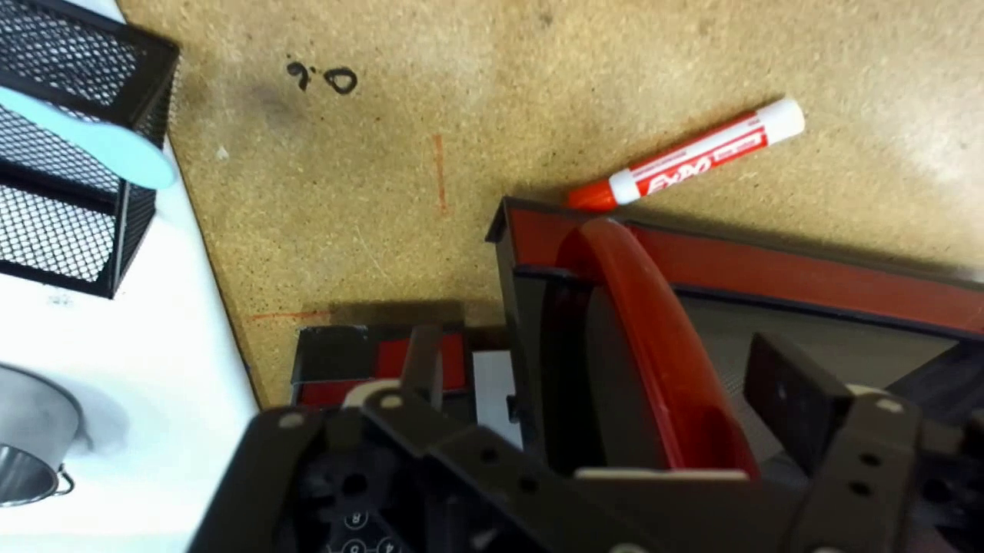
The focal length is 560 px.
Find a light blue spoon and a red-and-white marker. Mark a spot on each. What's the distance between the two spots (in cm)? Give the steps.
Light blue spoon: pixel (111, 143), depth ≈ 19.5 cm
Red-and-white marker: pixel (763, 127), depth ≈ 27.2 cm
Offset across the image ≈ 26.4 cm
Depth offset = 27.2 - 19.5 = 7.7 cm
Distance = sqrt(offset across the image^2 + depth offset^2) = sqrt(26.4^2 + 7.7^2) = 27.5 cm
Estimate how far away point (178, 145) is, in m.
0.273
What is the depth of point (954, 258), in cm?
38.0
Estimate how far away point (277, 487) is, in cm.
8.9
